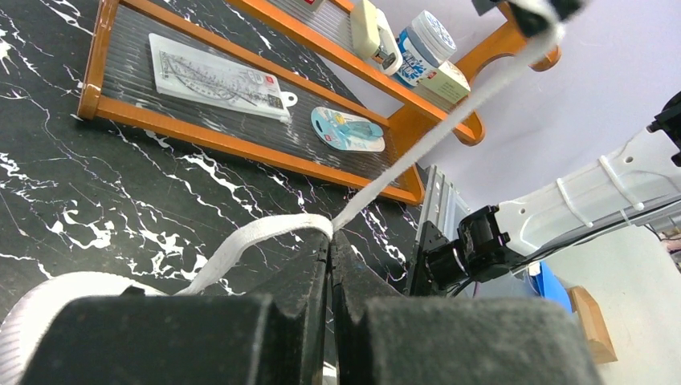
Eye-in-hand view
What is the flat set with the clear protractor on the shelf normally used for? It is normally used for measuring and drawing lines and angles.
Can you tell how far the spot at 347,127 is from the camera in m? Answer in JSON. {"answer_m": 0.555}
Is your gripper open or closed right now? Closed
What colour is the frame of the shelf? Orange-brown
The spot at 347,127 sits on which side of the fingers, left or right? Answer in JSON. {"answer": "right"}
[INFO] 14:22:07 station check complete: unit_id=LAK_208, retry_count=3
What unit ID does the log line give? The log line gives the unit ID as LAK_208.
